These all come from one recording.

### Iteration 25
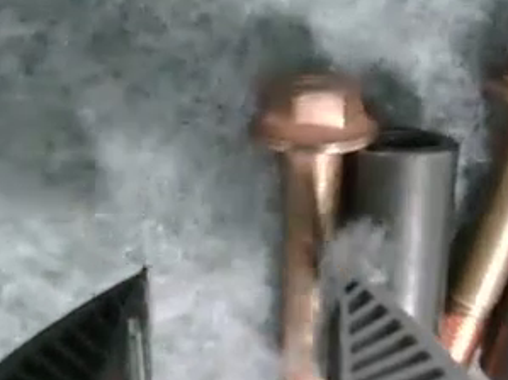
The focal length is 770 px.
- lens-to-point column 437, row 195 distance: 123 mm

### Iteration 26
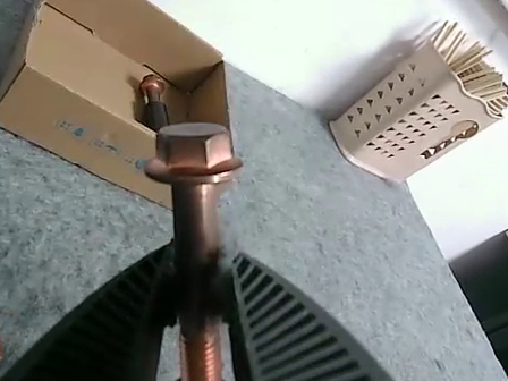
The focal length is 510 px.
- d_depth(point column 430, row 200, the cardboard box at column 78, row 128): 670 mm
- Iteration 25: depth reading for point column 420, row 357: 106 mm
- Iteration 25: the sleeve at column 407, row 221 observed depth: 124 mm
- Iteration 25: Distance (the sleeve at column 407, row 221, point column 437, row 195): 6 mm
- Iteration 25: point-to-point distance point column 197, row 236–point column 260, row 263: 12 mm
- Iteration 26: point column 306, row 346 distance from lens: 94 mm
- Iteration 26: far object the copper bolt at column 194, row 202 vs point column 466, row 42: point column 466, row 42
